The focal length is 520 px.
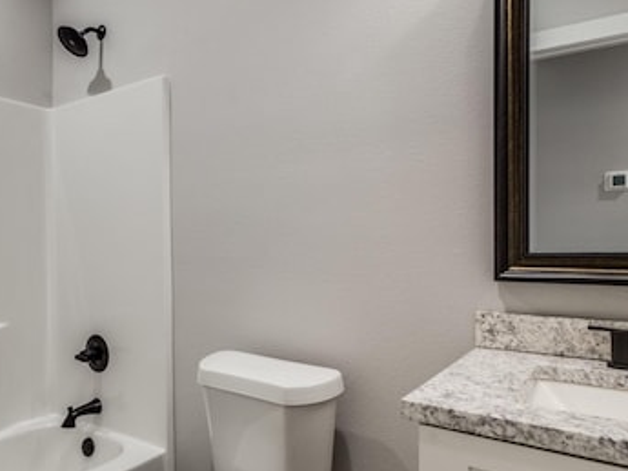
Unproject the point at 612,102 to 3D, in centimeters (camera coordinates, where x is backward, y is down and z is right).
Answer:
(-128, -29, 65)

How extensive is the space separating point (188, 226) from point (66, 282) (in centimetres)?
71

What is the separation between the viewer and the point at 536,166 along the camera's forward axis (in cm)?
132

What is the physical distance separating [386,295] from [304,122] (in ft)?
1.88

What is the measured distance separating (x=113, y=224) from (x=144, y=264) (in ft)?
0.77

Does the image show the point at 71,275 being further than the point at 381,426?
Yes

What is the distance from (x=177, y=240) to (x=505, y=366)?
1.16 metres

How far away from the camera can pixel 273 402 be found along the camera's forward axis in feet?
4.44

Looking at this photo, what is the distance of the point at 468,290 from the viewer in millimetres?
1384

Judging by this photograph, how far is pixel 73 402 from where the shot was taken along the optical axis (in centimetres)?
205

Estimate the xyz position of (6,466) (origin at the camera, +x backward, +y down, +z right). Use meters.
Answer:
(-1.83, 0.89, -1.18)

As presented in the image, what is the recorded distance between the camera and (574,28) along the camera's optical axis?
1.32 m

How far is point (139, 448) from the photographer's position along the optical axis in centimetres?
180

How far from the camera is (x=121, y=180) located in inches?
77.2

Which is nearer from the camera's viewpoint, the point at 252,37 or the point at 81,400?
the point at 252,37

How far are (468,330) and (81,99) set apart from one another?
1.78m

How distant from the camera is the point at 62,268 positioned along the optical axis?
2.12 m

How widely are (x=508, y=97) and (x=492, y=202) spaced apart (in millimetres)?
247

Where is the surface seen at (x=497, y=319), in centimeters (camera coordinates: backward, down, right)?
(-132, 20, 43)

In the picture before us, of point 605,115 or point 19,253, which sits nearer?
point 605,115

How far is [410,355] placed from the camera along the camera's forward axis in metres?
1.45

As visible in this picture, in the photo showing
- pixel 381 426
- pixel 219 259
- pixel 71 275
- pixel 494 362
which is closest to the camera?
pixel 494 362

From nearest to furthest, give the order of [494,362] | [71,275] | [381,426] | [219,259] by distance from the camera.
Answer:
[494,362], [381,426], [219,259], [71,275]
